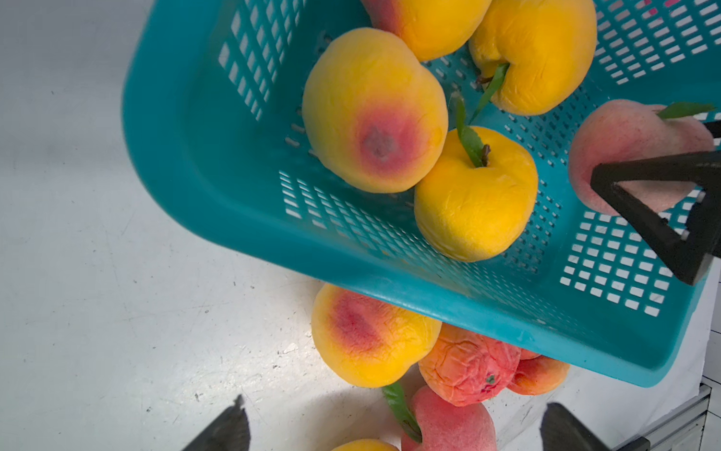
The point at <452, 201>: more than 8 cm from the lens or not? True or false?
True.
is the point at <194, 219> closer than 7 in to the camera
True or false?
True.
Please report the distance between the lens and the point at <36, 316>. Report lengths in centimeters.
17.1 cm.
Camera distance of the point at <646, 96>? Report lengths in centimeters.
27.8 cm.
